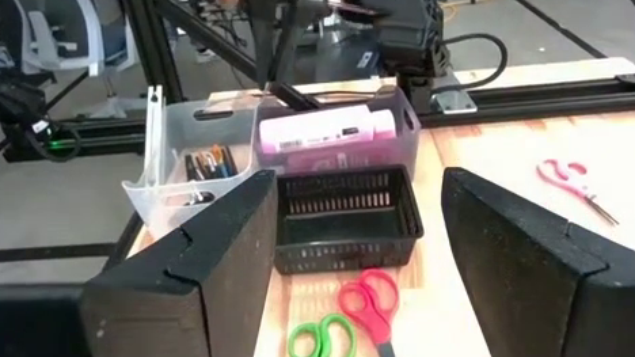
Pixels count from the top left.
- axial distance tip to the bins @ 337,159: 37.5 cm.
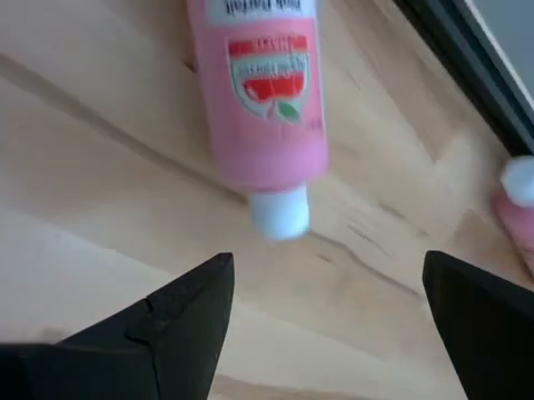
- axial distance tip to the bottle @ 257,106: 3.8 cm.
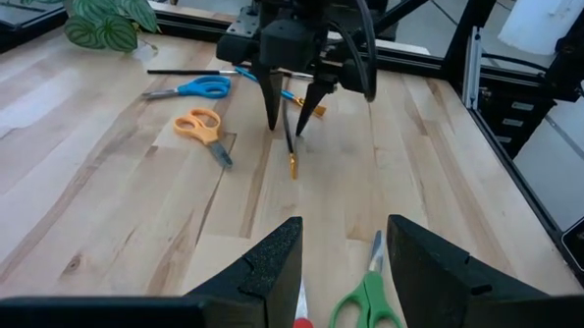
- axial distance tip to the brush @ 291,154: 26.6 cm.
